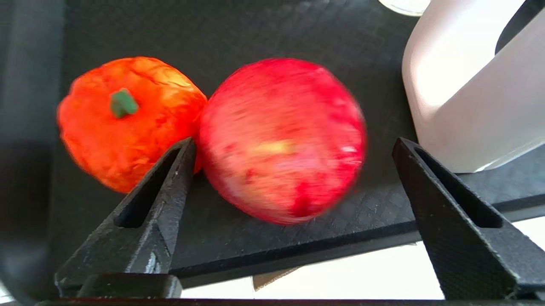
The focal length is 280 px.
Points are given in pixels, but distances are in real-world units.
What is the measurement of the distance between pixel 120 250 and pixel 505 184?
20.1cm

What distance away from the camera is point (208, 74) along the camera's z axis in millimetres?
202

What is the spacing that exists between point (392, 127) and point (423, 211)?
3.77 inches

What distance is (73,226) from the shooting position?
183mm

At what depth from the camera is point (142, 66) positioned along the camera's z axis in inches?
5.90

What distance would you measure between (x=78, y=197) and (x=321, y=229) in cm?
16.4

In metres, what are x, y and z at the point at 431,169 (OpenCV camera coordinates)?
(0.058, 0.006, 0.101)

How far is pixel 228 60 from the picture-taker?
0.205m

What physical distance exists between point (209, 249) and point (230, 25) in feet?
0.541

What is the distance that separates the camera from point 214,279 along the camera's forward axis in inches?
6.17

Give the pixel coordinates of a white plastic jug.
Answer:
(468, 85)

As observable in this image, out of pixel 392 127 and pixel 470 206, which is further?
pixel 392 127

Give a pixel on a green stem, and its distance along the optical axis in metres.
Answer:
(123,103), 0.138 metres

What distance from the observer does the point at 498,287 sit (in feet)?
0.215

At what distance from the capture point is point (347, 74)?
196 millimetres

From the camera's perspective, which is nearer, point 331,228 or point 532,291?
point 532,291

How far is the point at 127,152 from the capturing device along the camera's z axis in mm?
138

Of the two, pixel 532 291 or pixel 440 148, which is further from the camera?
pixel 440 148

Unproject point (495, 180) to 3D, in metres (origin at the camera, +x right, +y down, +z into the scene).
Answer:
(0.133, 0.017, 0.164)

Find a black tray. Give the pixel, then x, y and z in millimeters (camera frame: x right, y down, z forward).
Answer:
[264,30], at (-7, -94, 211)

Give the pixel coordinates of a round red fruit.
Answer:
[276, 106]
